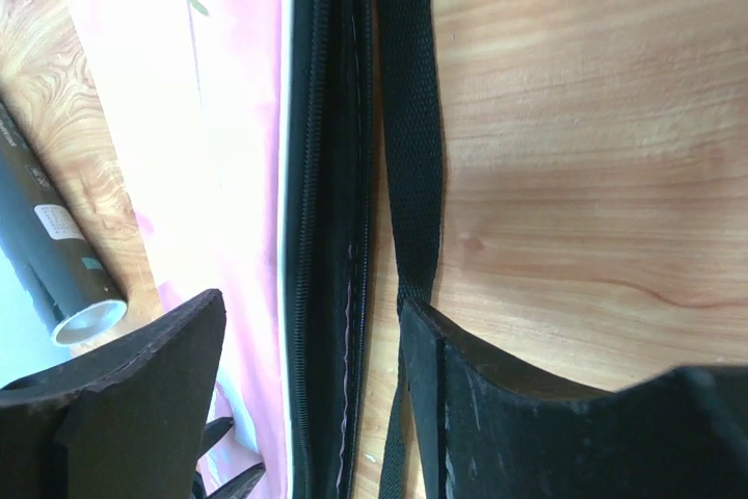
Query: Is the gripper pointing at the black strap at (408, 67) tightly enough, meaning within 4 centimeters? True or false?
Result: False
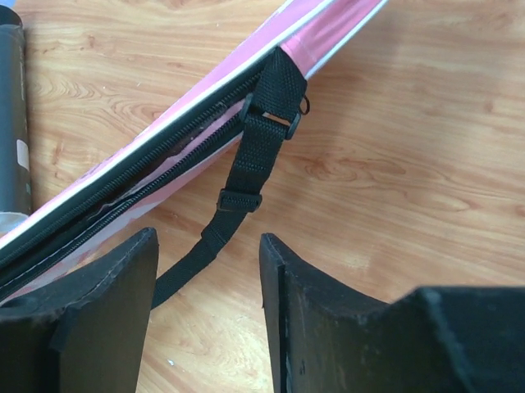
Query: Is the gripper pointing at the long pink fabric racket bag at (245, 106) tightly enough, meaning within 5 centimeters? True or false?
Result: True
